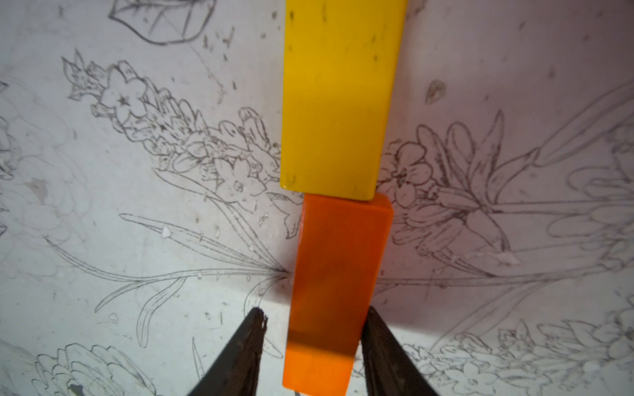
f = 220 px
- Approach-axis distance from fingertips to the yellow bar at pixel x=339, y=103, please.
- approximately 0.6 cm
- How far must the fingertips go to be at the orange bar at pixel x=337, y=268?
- approximately 3.3 cm
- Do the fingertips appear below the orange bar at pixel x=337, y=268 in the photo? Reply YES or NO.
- YES
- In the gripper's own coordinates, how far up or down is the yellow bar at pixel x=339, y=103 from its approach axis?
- 8.1 cm up
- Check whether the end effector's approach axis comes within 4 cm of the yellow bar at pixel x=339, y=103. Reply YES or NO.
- NO
